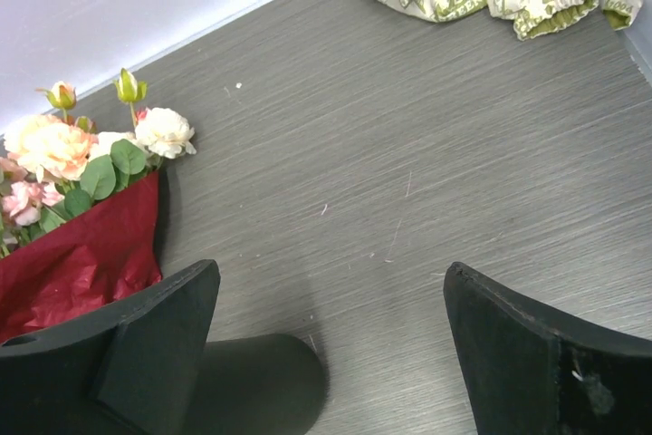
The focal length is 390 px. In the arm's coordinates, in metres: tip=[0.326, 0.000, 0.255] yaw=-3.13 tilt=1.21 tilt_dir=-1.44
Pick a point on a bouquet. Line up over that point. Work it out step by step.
Bouquet: at (74, 263)
Where the gripper would land: (409, 318)
Offset right in the picture ≈ -0.285 m
Offset up in the picture ≈ 0.046 m
Picture right, in the arm's axes = (cos(yaw), sin(yaw)) = (cos(-3.13), sin(-3.13)) = (-1.000, -0.012)
Picture up, in the arm's axes = (-sin(yaw), cos(yaw)) = (0.012, -1.000)
Move = offset right × picture right + offset up × picture up = -0.285 × (-1.000, -0.012) + 0.046 × (0.012, -1.000) = (0.286, -0.043) m
Target = tip + move = (0.326, 0.000) + (0.286, -0.043) = (0.612, -0.043) m
Length of the move = √(0.286² + (-0.043)²) = 0.289 m
Already lined up (within 0.02 m)? 0.289 ≥ 0.02, so no
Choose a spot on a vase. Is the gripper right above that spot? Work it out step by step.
Vase: at (264, 390)
Where the gripper would land: (409, 318)
Offset right in the picture ≈ -0.086 m
Offset up in the picture ≈ -0.055 m
Picture right, in the arm's axes = (cos(yaw), sin(yaw)) = (cos(-3.13), sin(-3.13)) = (-1.000, -0.012)
Picture up, in the arm's axes = (-sin(yaw), cos(yaw)) = (0.012, -1.000)
Move = offset right × picture right + offset up × picture up = -0.086 × (-1.000, -0.012) + (-0.055) × (0.012, -1.000) = (0.085, 0.056) m
Target = tip + move = (0.326, 0.000) + (0.085, 0.056) = (0.411, 0.056) m
Length of the move = √(0.085² + 0.056²) = 0.102 m
Lined up (within 0.02 m)? 0.102 ≥ 0.02, so no
